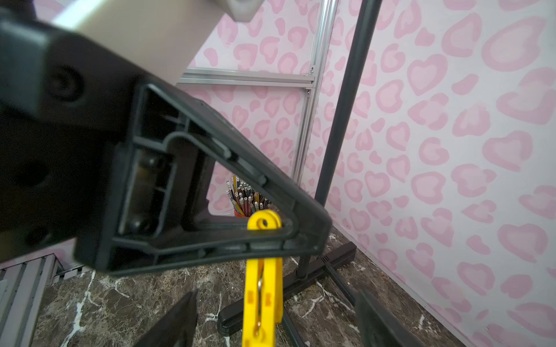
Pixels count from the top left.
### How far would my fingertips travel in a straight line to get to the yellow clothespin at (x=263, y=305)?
0.7 in

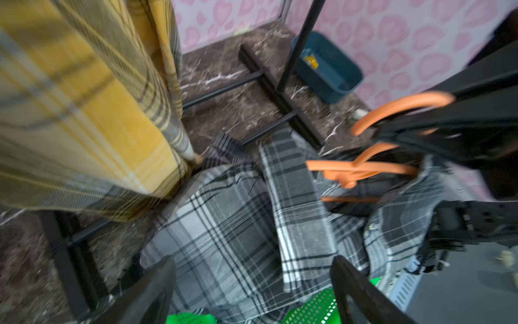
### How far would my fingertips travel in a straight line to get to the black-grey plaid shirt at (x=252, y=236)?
3.7 in

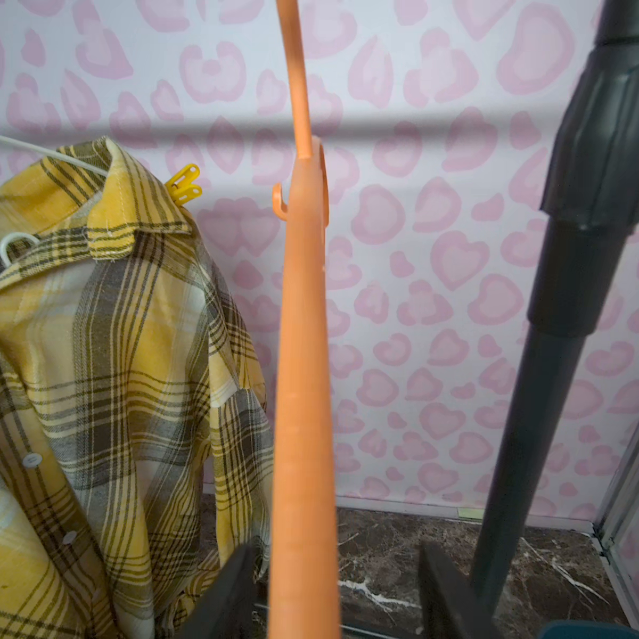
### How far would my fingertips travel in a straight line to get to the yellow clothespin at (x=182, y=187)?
11.4 in

